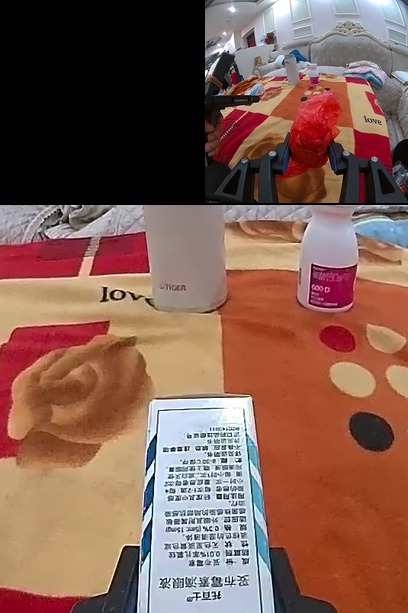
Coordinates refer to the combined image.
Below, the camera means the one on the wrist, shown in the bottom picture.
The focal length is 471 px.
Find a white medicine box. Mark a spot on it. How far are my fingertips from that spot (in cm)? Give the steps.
Where the fingertips would meet: at (201, 573), depth ≈ 13.1 cm
White medicine box: at (204, 517), depth ≈ 10.6 cm
Forward = object depth - fingertip depth = 10.6 - 13.1 = -2.5 cm
Right of the fingertips ≈ 0.1 cm
Down from the fingertips ≈ -2.0 cm
Straight-line distance = sqrt(forward^2 + right^2 + down^2) = sqrt((-2.5)^2 + 0.1^2 + (-2.0)^2) = 3.2 cm
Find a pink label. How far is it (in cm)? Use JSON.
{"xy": [330, 287], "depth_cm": 36.1}
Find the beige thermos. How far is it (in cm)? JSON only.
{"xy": [181, 208], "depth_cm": 32.1}
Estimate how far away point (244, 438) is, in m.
0.12
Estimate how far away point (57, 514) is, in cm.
23.9
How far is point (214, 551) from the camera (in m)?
0.10
